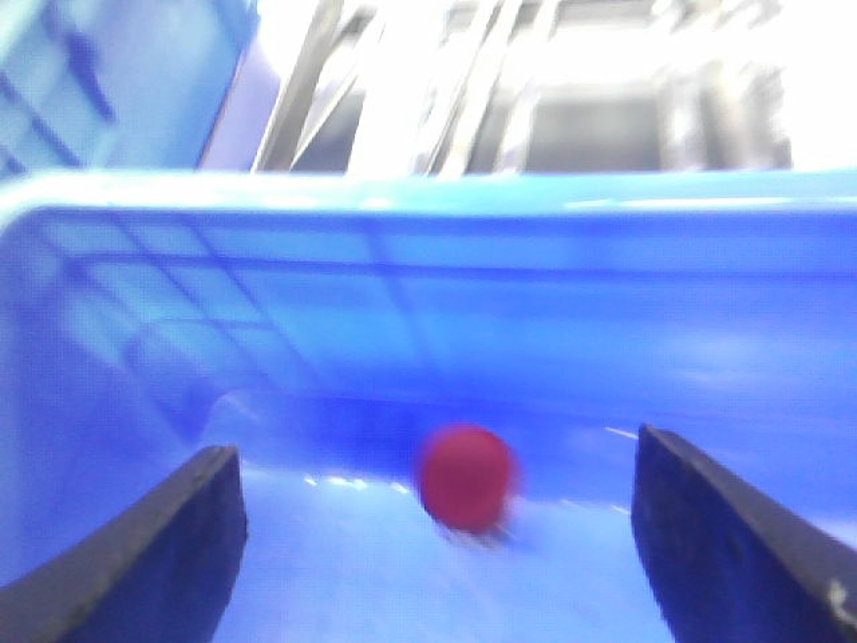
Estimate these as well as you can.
The blue crate seen at (308, 322) lies ahead of the gripper tips, along the gripper axis, by 17 cm.
Relative to my fingers, the blue crate seen at (308, 322) is on my left.
From the end effector fingertips to the red button it is 15 cm.
